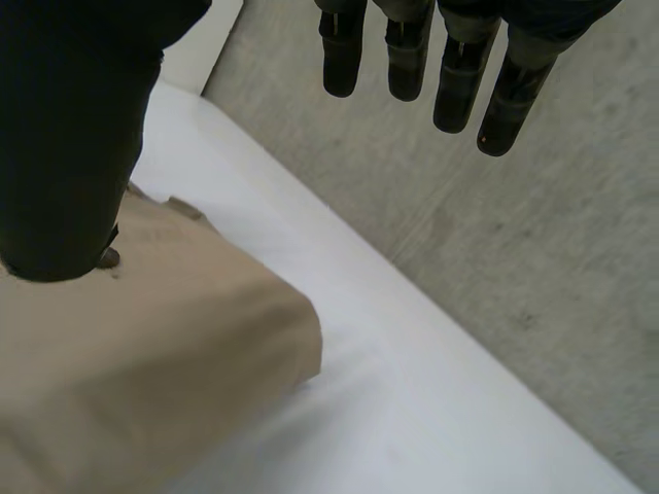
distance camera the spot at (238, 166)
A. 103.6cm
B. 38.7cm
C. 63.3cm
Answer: C.
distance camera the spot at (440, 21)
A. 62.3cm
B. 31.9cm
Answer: A.
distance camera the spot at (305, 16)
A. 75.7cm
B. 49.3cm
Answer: A.
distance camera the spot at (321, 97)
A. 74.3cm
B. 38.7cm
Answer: A.
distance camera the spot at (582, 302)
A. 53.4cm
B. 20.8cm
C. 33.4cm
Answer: A.
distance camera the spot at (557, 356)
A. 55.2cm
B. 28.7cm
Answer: A.
